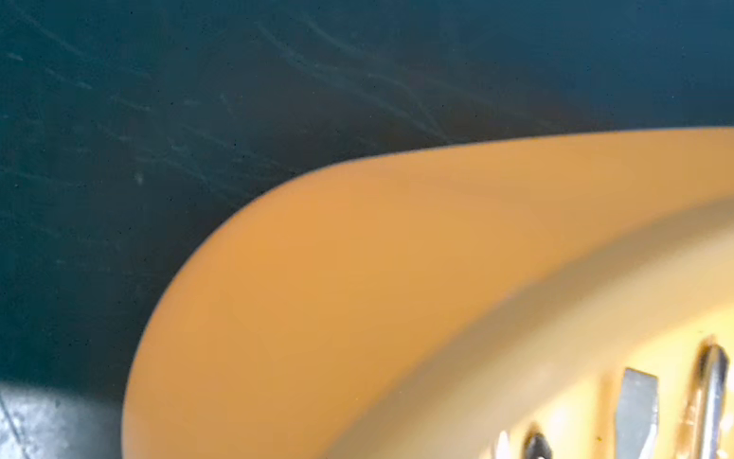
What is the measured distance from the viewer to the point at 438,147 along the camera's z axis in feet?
0.406

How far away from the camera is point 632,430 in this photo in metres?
0.155

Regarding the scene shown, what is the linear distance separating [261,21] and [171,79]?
1.7cm

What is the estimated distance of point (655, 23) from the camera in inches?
5.44

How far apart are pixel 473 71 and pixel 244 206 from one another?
4.7 cm

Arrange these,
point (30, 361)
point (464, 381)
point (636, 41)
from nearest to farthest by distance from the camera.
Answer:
point (464, 381) < point (30, 361) < point (636, 41)

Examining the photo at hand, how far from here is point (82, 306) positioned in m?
0.101

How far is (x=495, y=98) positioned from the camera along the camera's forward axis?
12.7cm

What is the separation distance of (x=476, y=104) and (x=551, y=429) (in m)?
0.065

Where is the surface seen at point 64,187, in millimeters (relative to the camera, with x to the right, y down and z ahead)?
(-47, -6, 93)

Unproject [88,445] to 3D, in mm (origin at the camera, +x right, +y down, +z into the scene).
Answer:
(-50, 38, 111)

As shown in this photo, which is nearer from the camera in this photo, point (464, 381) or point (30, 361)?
point (464, 381)

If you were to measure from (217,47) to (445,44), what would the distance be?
0.041 m

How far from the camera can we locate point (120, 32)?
0.294 ft

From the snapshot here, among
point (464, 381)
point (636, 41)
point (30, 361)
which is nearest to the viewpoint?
point (464, 381)

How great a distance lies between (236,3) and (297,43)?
0.012 m

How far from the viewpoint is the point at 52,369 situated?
4.02 inches

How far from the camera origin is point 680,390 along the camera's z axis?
6.31 inches

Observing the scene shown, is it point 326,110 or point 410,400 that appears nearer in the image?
point 410,400

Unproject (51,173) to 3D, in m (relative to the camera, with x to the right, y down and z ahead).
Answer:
(-0.049, -0.008, 0.091)

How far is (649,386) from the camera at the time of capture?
6.02 inches
